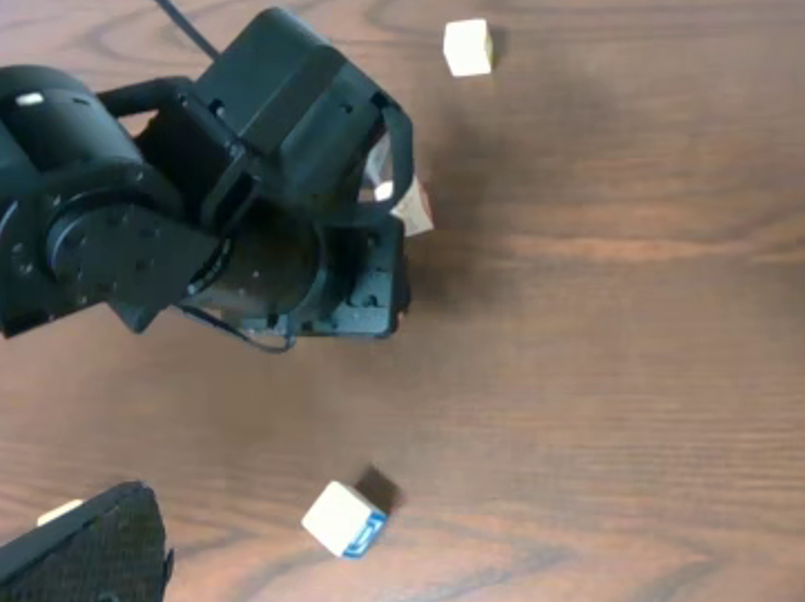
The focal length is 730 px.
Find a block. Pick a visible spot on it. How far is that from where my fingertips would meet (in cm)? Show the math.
Where the fingertips would meet: at (502, 536), depth ≈ 9.5 cm
Block: at (344, 520), depth ≈ 40.8 cm
Ahead = object depth − fingertip depth = 40.8 − 9.5 = 31.3 cm
Right of the fingertips ≈ -9.0 cm
Down from the fingertips ≈ 10.6 cm
Distance = √(ahead² + right² + down²) = √(31.3² + (-9.0)² + 10.6²) = 34.2 cm
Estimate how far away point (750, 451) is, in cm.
40.9
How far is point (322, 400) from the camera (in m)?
0.48
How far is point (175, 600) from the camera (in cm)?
43.7
